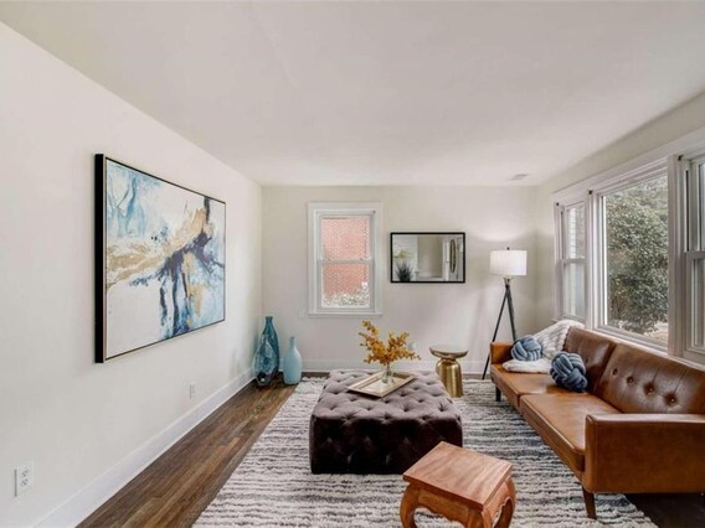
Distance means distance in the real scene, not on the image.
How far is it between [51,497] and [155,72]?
2177mm

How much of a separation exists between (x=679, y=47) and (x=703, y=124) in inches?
29.3

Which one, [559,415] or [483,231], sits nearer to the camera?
[559,415]

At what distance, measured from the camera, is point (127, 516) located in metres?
2.03

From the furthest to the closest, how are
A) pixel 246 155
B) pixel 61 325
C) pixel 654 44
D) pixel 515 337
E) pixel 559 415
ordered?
pixel 515 337 > pixel 246 155 > pixel 559 415 > pixel 61 325 > pixel 654 44

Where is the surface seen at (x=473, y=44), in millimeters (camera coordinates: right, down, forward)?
(550, -994, 1621)

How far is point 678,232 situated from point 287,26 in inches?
103

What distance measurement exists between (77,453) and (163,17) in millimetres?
2152

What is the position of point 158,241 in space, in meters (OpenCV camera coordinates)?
(-1.33, -0.16, 2.57)

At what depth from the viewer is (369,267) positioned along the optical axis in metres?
4.67

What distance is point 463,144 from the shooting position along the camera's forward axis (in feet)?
9.83

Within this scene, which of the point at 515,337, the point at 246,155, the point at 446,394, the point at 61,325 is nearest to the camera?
the point at 61,325

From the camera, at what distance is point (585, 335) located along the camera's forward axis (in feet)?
9.96

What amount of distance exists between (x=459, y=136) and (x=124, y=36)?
7.16 feet

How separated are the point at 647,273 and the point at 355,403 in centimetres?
246

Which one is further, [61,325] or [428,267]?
[428,267]

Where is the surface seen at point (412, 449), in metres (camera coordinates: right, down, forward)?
(0.39, 1.17, 2.29)

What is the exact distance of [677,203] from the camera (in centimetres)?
227

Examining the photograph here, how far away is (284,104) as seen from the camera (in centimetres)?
231

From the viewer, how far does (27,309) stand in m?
1.72

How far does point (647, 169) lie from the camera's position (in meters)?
2.57

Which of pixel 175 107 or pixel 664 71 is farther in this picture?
pixel 175 107

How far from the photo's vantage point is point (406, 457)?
229cm
